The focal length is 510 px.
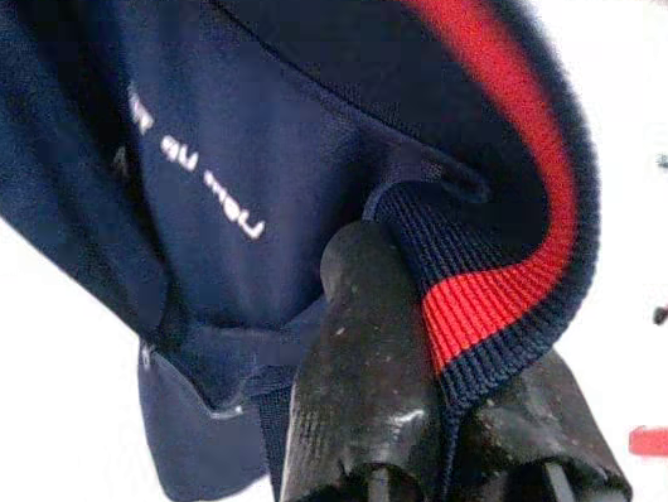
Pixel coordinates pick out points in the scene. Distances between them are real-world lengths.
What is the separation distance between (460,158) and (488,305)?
0.078ft

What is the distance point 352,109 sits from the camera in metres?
0.085

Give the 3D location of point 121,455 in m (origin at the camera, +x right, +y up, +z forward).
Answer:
(-0.310, -0.299, 0.729)

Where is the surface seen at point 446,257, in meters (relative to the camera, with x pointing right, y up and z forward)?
(0.016, -0.001, 0.072)

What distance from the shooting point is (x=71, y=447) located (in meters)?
0.722

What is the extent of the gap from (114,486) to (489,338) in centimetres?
80.2

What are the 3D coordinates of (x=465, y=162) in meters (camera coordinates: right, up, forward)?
(0.019, 0.013, 0.073)

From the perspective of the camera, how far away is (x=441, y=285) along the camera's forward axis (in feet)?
0.229

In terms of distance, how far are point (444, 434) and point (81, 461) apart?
2.663 feet

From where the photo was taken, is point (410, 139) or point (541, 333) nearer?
point (541, 333)

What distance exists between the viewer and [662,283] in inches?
40.41

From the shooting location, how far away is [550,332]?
0.200ft

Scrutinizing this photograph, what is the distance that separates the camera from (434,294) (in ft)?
0.225

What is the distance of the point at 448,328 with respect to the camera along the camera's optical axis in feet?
0.202

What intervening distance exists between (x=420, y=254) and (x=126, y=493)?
2.569 feet

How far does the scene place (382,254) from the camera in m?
0.082

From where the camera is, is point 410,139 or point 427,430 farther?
point 410,139

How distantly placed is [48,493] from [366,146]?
0.805 m

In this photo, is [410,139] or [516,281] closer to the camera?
[516,281]

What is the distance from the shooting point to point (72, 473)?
2.326 feet
